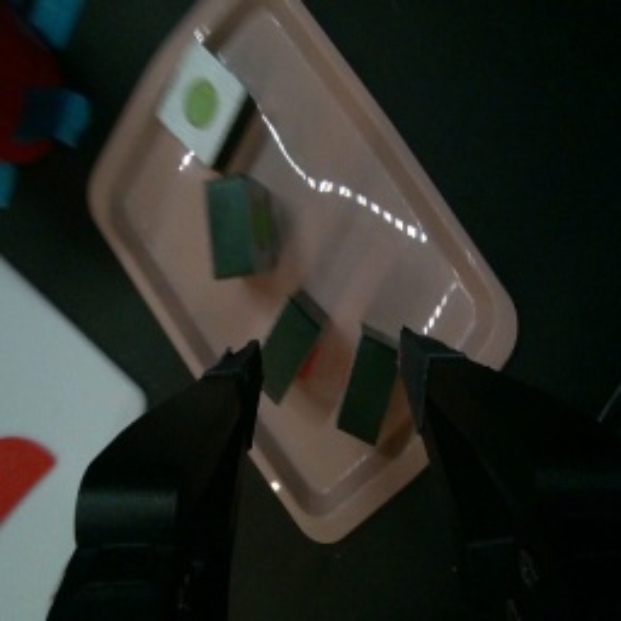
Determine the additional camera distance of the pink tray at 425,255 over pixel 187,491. 12.7 cm
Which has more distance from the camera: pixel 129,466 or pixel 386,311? Pixel 386,311
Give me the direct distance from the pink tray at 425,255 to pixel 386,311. 3.0 cm
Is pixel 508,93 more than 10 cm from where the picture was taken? Yes
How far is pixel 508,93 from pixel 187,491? 20.5 cm
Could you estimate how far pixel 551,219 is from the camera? 19.4 cm
